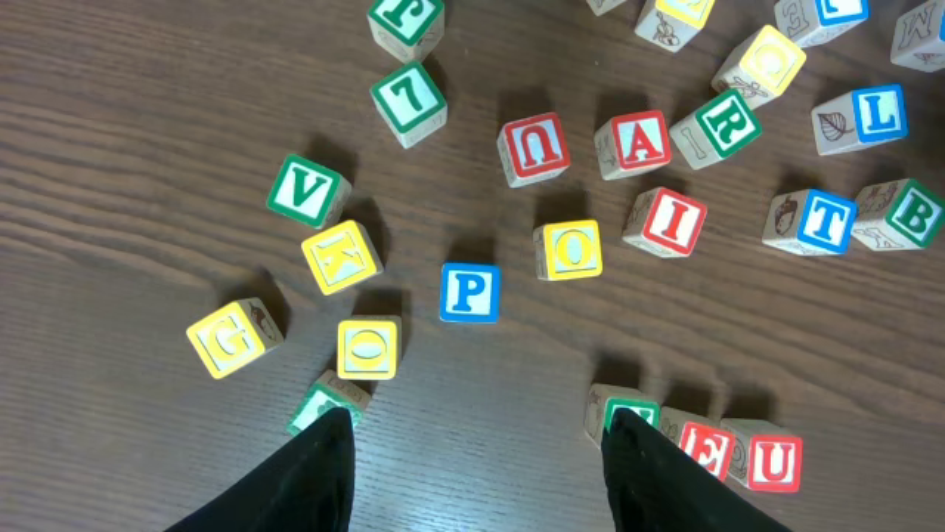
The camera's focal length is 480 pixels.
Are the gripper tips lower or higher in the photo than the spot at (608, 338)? Lower
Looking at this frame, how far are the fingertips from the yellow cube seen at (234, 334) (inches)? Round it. About 7 in
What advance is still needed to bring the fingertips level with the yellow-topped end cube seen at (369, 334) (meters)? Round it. About 0.13 m
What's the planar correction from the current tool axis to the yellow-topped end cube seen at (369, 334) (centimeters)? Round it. Left by 5 cm, down by 7 cm
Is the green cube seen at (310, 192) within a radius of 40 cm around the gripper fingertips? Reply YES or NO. YES
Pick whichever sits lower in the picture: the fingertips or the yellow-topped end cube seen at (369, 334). The fingertips
